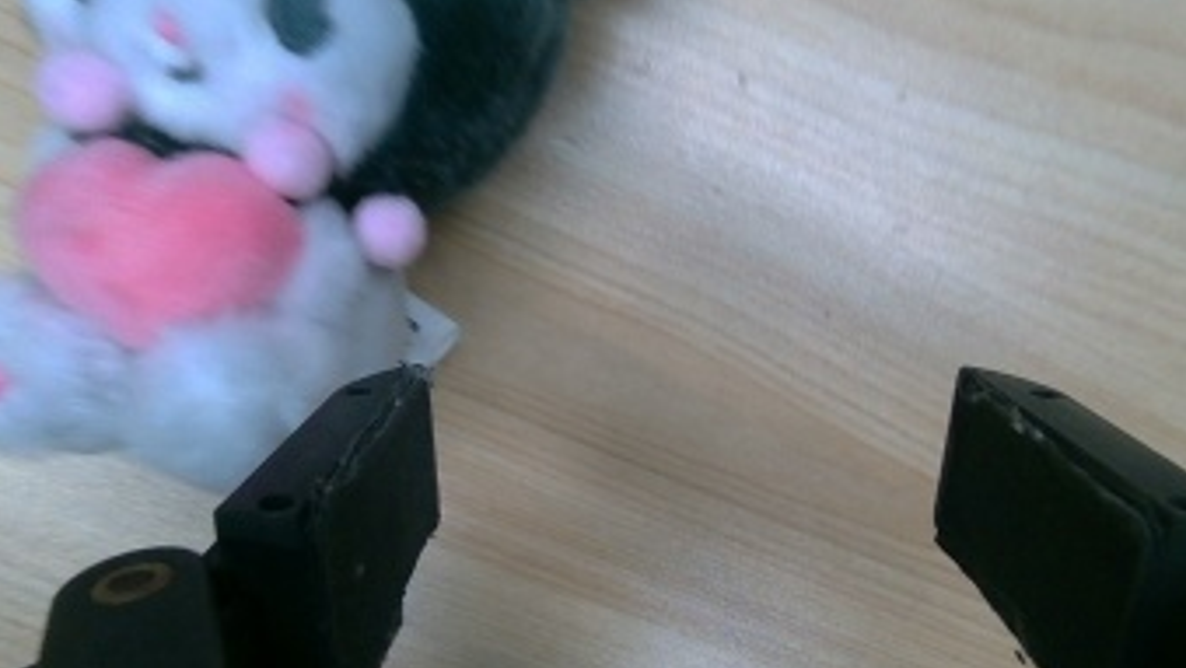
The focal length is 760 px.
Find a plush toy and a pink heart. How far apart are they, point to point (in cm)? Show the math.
Plush toy: pixel (285, 103), depth ≈ 9.2 cm
Pink heart: pixel (159, 239), depth ≈ 8.5 cm
Difference in the image plane ≈ 2.1 cm
Depth difference = 9.2 - 8.5 = 0.7 cm
Total distance = √(difference in the image plane² + depth difference²) = √(2.1² + 0.7²) = 2.2 cm
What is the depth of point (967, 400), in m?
0.093
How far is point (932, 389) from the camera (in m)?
0.154
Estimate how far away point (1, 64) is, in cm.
12.9
